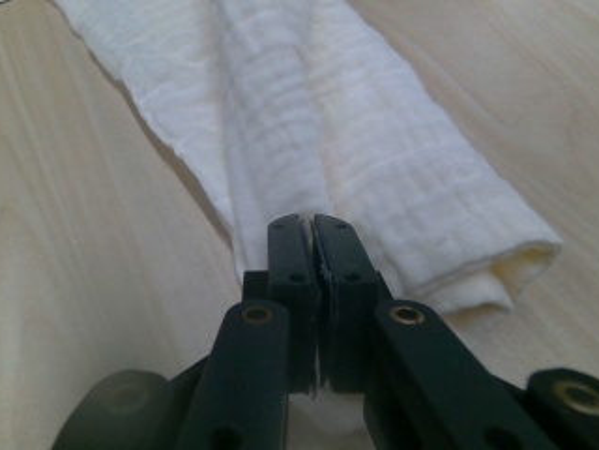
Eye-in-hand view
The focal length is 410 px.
please estimate depth for the white cloth near (362, 120)

4.5 inches

please estimate depth for the spot at (12, 270)

4.9 inches

please estimate depth for the spot at (354, 308)

2.9 inches

please estimate depth for the spot at (538, 188)

5.0 inches

please estimate depth for the spot at (382, 342)

2.6 inches

